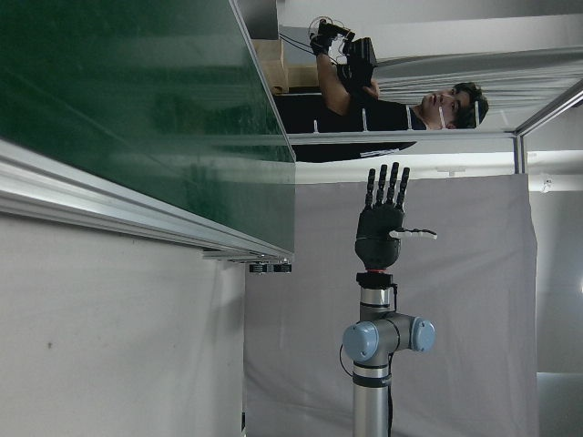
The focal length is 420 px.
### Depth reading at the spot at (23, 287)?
Around 43.3 cm.

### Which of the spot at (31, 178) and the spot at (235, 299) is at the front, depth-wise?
Should be the spot at (31, 178).

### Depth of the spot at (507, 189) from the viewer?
I'd say 137.7 cm.

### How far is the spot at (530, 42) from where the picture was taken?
Estimated at 278.6 cm.

